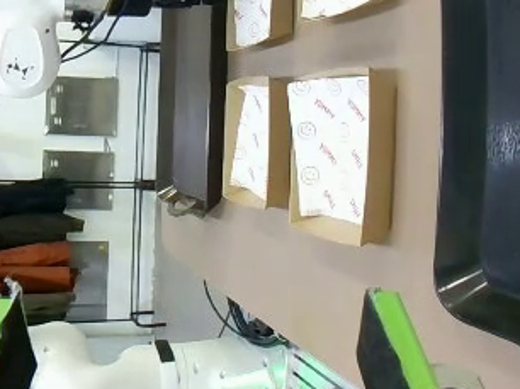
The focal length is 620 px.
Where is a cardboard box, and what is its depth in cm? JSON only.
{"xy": [274, 191], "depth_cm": 66.9}
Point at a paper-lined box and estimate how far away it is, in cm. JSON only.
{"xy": [342, 109], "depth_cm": 51.6}
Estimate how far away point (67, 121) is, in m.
4.21
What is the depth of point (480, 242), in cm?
37.1
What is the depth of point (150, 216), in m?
4.36
